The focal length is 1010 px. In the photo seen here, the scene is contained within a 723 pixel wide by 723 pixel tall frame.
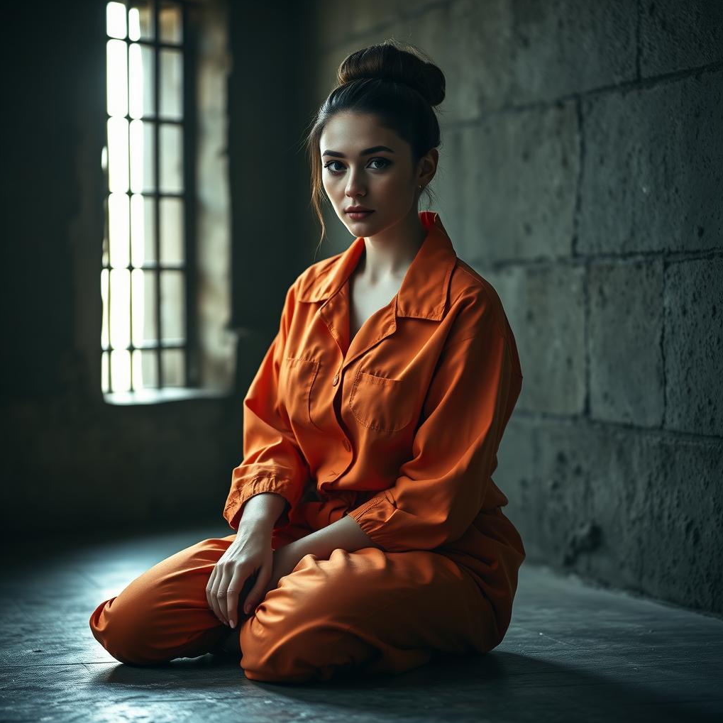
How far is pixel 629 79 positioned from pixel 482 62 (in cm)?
81

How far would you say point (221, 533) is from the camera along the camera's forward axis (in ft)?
14.6

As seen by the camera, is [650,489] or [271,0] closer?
[650,489]

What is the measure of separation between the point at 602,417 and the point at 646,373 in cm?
27

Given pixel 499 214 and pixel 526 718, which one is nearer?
pixel 526 718

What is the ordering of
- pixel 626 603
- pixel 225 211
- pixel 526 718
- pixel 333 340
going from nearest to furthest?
pixel 526 718 < pixel 333 340 < pixel 626 603 < pixel 225 211

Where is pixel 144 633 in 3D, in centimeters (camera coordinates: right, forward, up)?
(-53, 245, -66)

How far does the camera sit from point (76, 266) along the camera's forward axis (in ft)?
14.7

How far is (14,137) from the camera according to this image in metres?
4.28

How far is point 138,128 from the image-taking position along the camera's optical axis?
193 inches

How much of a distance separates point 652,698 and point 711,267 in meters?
1.39

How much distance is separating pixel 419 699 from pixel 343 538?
41 centimetres

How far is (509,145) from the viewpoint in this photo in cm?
392

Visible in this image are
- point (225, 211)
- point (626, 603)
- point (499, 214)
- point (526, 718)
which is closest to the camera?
point (526, 718)

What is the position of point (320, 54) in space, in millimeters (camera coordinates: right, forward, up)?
(-206, 5058, 1535)

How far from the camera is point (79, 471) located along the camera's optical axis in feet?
14.9

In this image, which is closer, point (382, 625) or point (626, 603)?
point (382, 625)

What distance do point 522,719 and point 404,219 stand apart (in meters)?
1.26

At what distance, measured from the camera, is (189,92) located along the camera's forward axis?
510 centimetres

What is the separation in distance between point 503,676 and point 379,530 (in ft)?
1.58

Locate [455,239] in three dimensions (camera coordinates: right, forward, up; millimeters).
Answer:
(394, 4246, 513)

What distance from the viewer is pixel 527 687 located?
2385 mm

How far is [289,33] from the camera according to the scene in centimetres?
518
